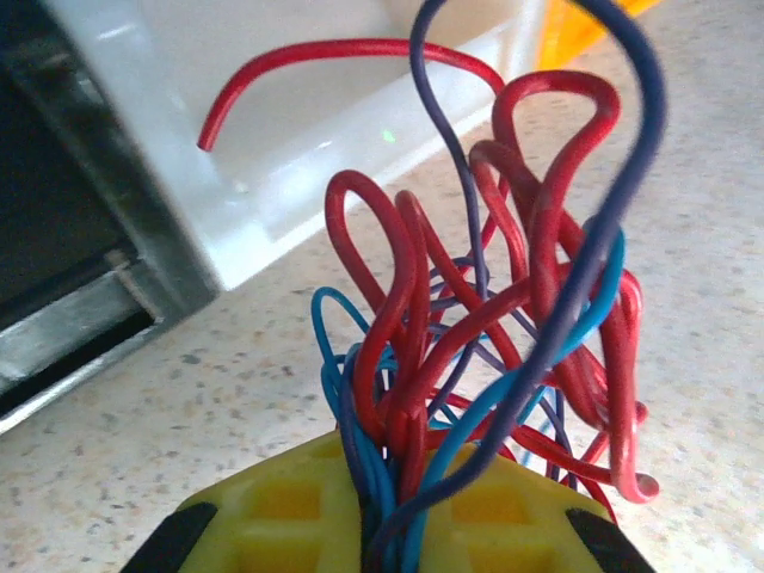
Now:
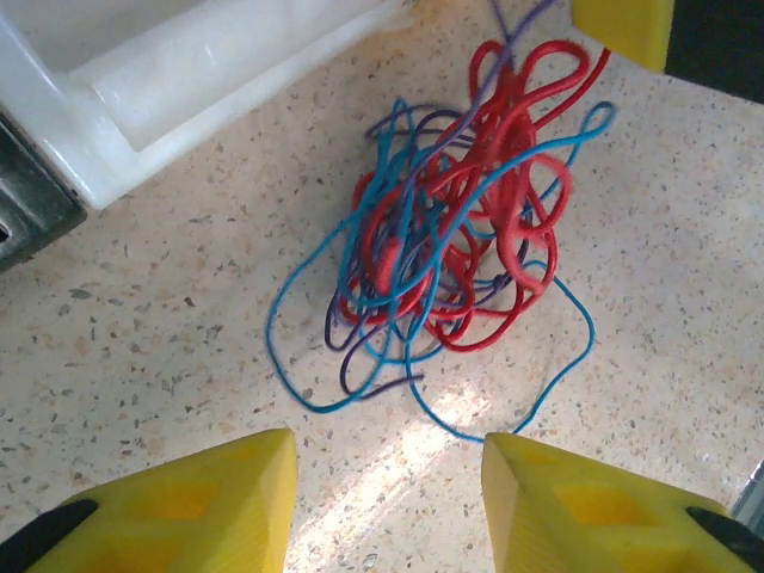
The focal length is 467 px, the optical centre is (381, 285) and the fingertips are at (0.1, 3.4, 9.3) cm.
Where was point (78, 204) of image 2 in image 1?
[216, 290]
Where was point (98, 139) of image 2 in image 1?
[246, 236]
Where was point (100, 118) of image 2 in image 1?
[252, 219]
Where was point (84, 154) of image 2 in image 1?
[232, 249]
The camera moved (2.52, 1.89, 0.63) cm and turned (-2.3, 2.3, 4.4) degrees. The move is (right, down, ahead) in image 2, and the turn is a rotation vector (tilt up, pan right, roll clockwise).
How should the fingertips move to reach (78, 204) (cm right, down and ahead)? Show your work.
Same point in image 1: (216, 290)
Lens distortion: small
Corrected for the turn = (216, 290) rotated by (2.3, -2.3, -4.4) degrees = (195, 285)
Disparity in x = 195 - 78 = 117 px
Pixels from centre = 195 - 381 = -186 px
Depth = (focal length · move right - pixels from centre · move ahead) / disparity = (467 · 2.52 - (-186) · 0.63) / 117 = (1176.84 - (-117.18)) / 117 = 1294.02 / 117 = 11.1 cm
Right of the camera = (x - centre x) · depth / focal length = (78 - 381) · 11.1 / 467 = -7.2 cm
Down from the camera = (y - centre y) · depth / focal length = (204 - 285) · 11.1 / 467 = -1.9 cm
Offset = (right, down, depth) - fingertips = (-7.2, -1.9, 11.1) - (0.1, 3.4, 9.3) = (-7.3, -5.3, 1.8) cm
If I closed now, would that point be between the fingertips? no
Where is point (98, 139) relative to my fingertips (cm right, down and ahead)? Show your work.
Same point in image 1: (246, 236)
Lens distortion: small
Corrected for the turn = (246, 236) rotated by (2.3, -2.3, -4.4) degrees = (221, 228)
Disparity in x = 221 - 98 = 123 px
Pixels from centre = 221 - 381 = -160 px
Depth = (focal length · move right - pixels from centre · move ahead) / disparity = (467 · 2.52 - (-160) · 0.63) / 123 = (1176.84 - (-100.8)) / 123 = 1277.64 / 123 = 10.4 cm
Right of the camera = (x - centre x) · depth / focal length = (98 - 381) · 10.4 / 467 = -6.3 cm
Down from the camera = (y - centre y) · depth / focal length = (139 - 285) · 10.4 / 467 = -3.3 cm
Offset = (right, down, depth) - fingertips = (-6.3, -3.3, 10.4) - (0.1, 3.4, 9.3) = (-6.4, -6.7, 1.1) cm
If I closed now, would that point be between the fingertips? no
